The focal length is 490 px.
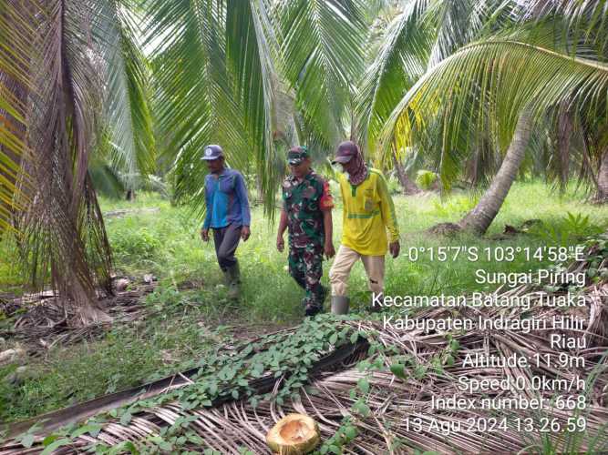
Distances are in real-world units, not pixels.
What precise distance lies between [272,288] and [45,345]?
7.13 feet

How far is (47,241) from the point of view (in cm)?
357

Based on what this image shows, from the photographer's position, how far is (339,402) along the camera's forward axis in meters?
2.66

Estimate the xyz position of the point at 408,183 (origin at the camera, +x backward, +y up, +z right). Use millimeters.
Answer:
(-18172, 1629, 3864)

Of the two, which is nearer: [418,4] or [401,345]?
[401,345]

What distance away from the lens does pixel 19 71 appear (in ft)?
10.5

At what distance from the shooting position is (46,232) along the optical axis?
3.54 m

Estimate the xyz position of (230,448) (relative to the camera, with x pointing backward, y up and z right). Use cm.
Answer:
(-235, -106, -35)

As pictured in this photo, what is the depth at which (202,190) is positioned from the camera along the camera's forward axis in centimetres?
503

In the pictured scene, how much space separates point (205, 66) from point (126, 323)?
2.45m

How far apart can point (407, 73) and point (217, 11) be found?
324 cm

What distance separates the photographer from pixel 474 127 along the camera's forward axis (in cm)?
604

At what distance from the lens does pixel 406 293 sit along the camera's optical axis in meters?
4.83

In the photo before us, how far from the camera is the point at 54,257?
361cm

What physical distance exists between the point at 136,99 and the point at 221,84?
149cm

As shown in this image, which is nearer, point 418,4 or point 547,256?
point 547,256

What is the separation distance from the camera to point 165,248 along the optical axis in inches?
319

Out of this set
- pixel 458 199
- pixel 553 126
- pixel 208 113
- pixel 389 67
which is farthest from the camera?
pixel 458 199

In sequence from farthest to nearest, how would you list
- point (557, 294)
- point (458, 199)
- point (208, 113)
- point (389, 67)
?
point (458, 199)
point (389, 67)
point (208, 113)
point (557, 294)

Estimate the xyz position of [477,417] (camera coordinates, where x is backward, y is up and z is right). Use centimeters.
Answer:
(-236, -91, 83)

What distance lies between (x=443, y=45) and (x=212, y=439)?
6.54 metres

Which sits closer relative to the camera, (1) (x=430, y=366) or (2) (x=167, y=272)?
(1) (x=430, y=366)

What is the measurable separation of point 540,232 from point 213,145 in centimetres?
458
